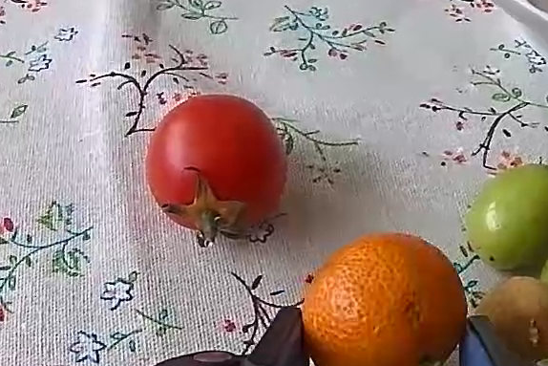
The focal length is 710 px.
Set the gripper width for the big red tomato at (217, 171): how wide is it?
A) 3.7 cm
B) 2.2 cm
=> A)
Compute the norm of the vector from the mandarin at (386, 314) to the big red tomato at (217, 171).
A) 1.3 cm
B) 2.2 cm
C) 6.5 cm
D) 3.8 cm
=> C)
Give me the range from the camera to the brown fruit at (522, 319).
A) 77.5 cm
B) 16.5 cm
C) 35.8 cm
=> B)
